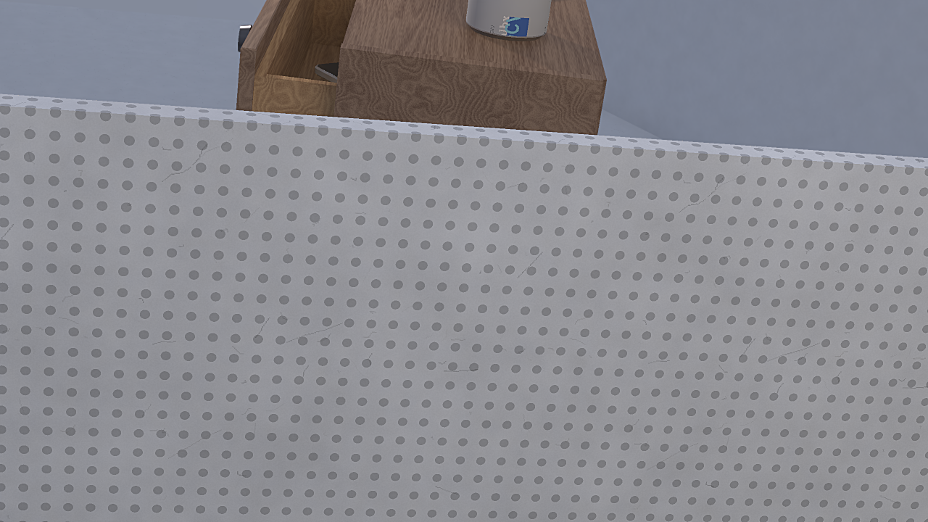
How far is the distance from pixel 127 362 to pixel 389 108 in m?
0.344

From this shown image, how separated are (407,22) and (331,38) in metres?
0.376

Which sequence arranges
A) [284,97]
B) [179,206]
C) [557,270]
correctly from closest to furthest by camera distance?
[179,206] → [557,270] → [284,97]

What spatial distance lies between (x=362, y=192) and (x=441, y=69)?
0.290 m

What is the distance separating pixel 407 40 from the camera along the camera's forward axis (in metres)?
1.189

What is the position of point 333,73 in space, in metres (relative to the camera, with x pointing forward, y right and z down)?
(1.486, -0.125, -0.180)

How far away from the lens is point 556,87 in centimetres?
115.5

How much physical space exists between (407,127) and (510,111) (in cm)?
29.1

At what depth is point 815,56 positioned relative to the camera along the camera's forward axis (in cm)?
465.7

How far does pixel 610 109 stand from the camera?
214.53 inches

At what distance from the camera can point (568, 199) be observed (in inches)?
35.66

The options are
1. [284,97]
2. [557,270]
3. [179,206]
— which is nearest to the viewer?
[179,206]

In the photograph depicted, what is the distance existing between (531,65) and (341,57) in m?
0.144

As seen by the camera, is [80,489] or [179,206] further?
[80,489]

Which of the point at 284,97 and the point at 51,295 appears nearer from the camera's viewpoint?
the point at 51,295

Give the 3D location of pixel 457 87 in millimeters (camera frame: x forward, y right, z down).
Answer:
(1156, -5, -130)

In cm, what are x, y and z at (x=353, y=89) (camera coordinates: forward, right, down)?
(115.8, -8.3, -12.9)

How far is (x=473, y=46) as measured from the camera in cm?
119.9

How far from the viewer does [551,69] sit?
3.827 feet

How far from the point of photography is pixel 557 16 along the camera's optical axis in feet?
4.337

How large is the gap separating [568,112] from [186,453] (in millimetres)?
407

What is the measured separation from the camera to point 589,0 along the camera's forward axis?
5.463m
